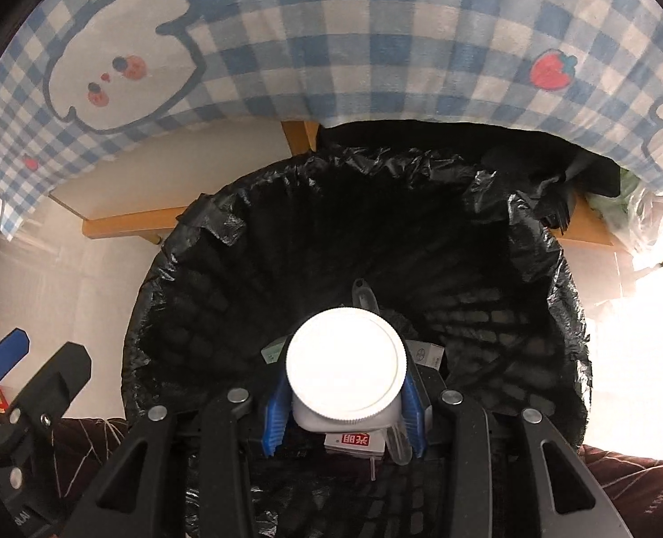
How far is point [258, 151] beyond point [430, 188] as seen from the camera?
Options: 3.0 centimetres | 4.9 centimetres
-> 4.9 centimetres
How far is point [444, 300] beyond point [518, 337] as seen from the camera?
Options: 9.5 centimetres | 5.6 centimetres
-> 9.5 centimetres
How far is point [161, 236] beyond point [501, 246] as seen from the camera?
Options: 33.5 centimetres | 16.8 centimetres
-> 33.5 centimetres
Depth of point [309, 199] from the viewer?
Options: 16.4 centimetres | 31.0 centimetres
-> 16.4 centimetres
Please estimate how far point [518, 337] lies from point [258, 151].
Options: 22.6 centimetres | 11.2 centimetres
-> 22.6 centimetres
